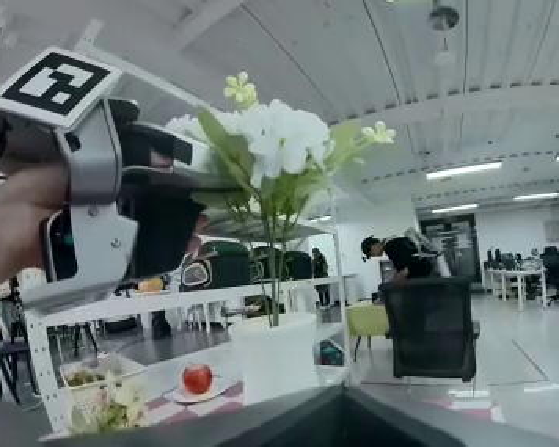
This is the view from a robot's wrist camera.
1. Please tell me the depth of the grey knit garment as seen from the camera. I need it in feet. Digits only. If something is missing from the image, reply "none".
none
2. Locate the vase and estimate the distance from the camera (feet). If something is missing from the image, reply "none".
(277, 352), 0.6 feet
3. Report the depth value at point (467, 253). I need it in feet. Digits only.
13.5
4. Point (404, 289) is how far from the camera in feet? Digits only.
3.5
